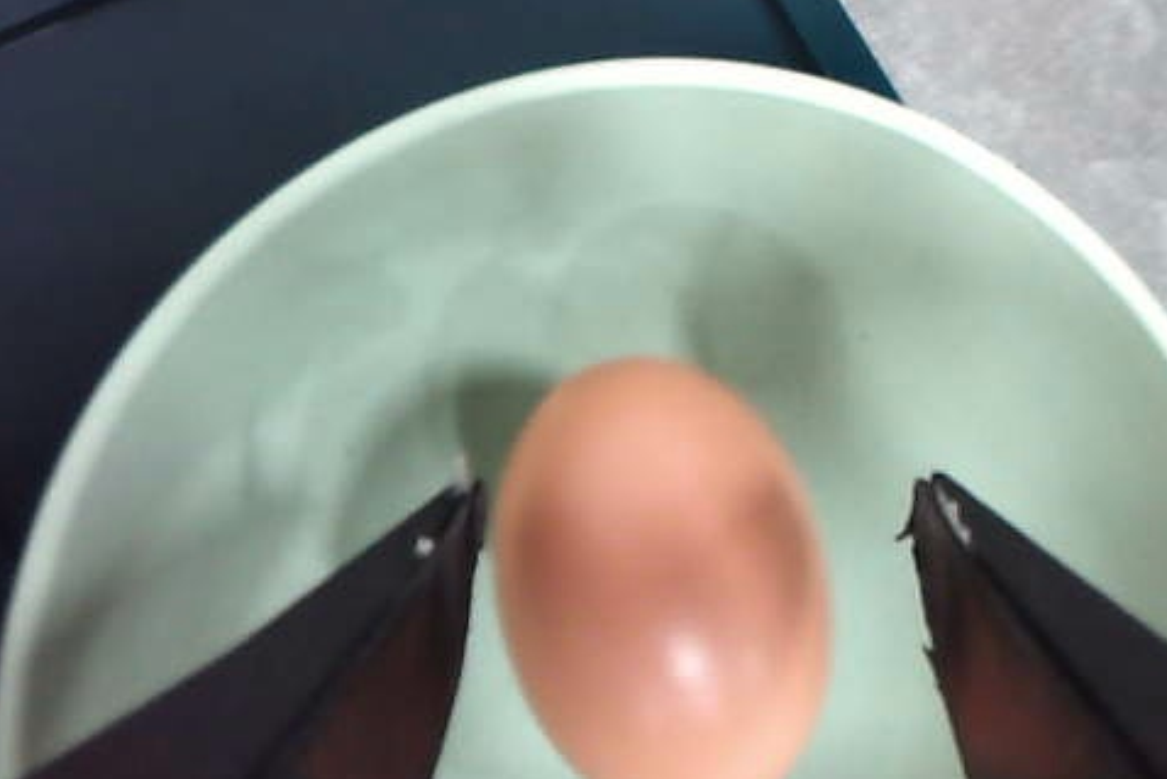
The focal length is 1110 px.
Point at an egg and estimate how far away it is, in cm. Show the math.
Position in the image: (662, 584)
Opposite edges: (504, 627), (818, 555)
Apparent span = √((818 − 504)² + (627 − 555)²) = 322 px
Actual span ≈ 3.8 cm
Distance from the camera = focal length × actual span / apparent span = 1110 × 3.8 / 322 = 13.1 cm
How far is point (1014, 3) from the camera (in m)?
0.21
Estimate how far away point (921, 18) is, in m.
0.21
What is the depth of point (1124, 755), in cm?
7.7
